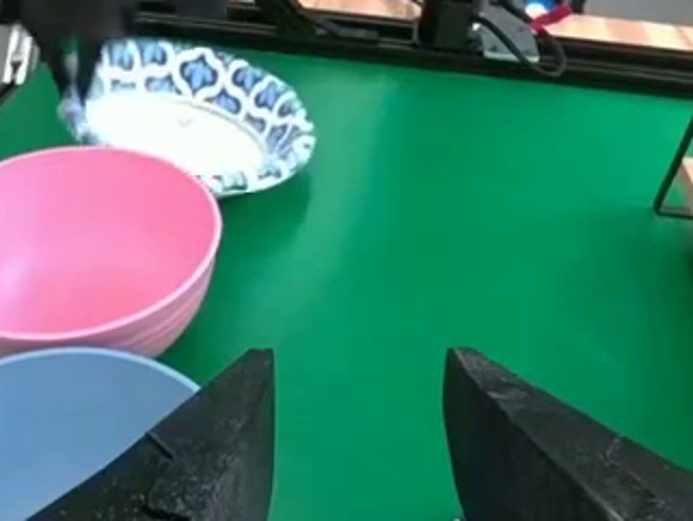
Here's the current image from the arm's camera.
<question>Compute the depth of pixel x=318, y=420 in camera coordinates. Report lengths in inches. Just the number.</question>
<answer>13.9</answer>
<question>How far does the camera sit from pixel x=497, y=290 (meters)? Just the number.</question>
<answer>0.439</answer>
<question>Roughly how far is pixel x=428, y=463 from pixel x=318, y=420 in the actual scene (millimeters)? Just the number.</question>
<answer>58</answer>
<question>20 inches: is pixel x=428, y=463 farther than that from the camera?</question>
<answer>No</answer>
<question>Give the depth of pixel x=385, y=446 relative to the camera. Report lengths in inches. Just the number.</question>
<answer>13.6</answer>
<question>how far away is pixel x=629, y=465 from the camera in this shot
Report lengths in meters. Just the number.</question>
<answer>0.070</answer>
